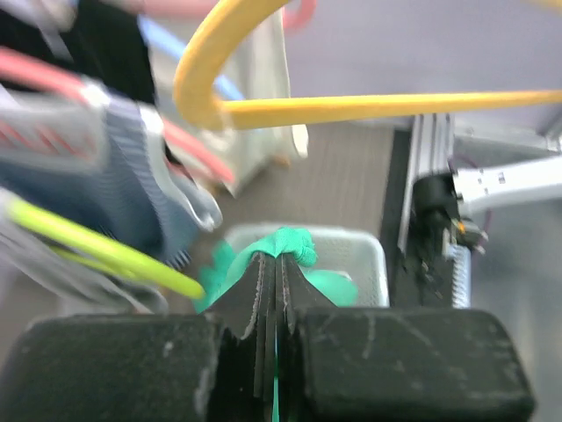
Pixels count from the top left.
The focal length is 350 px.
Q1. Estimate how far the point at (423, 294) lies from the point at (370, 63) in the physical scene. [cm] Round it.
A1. 49 centimetres

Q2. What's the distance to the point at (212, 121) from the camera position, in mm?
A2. 129 millimetres

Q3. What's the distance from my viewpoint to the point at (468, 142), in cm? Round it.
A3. 80 centimetres

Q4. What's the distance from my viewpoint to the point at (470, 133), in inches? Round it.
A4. 32 inches

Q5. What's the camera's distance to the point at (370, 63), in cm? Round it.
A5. 75 centimetres

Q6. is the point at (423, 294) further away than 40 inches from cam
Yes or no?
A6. No

